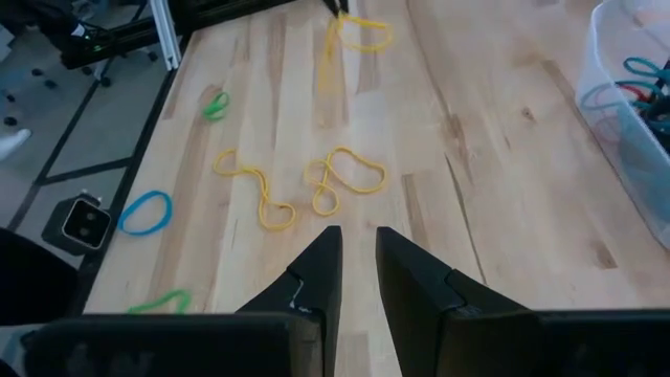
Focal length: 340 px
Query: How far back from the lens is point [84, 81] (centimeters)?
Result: 260.0 cm
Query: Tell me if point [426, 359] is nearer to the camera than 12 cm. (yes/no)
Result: yes
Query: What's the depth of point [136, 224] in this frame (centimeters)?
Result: 37.0 cm
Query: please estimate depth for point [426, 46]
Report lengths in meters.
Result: 0.418 m
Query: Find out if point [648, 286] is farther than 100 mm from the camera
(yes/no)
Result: yes
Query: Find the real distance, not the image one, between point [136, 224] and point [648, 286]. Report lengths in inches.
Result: 17.6 in
